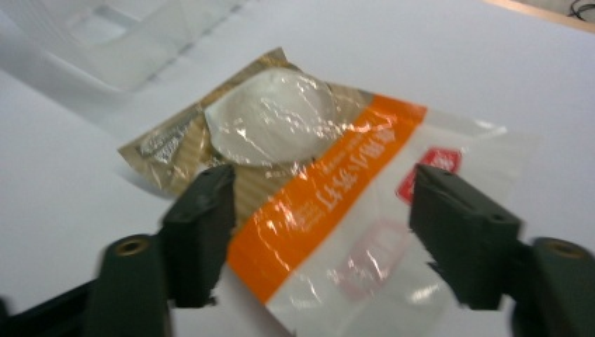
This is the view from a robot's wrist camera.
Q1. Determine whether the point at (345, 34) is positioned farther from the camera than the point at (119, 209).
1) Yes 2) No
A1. 1

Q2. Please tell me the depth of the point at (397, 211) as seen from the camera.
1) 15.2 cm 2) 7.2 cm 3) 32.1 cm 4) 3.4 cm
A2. 1

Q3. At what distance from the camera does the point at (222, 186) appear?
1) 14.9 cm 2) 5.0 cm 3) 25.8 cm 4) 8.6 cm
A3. 4

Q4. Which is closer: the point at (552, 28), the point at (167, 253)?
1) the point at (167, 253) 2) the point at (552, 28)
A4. 1

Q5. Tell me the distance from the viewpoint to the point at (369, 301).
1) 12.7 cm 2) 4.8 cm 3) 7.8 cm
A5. 1

